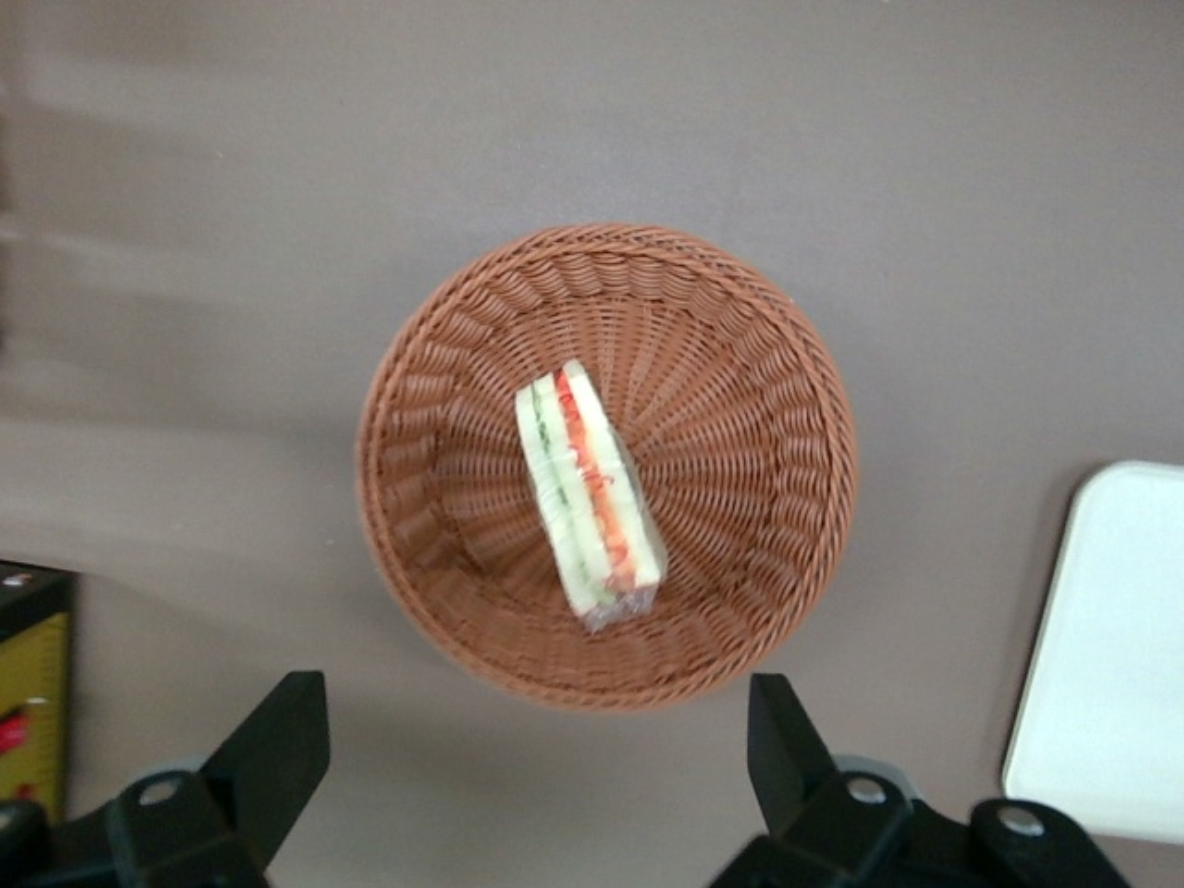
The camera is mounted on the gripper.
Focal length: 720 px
Q1. The left gripper takes the round reddish-brown wicker basket @ 426,372 and the right gripper takes the sandwich, both held across their width. Which gripper is opened further, right arm or left arm?
A1. left arm

Q2. Which way must the camera pan, left or right, for the cream tray @ 1112,646 to arrive at the middle of the frame?
A2. right

Q3. Would the sandwich take up less room on the table than the round reddish-brown wicker basket @ 426,372?
A3. yes

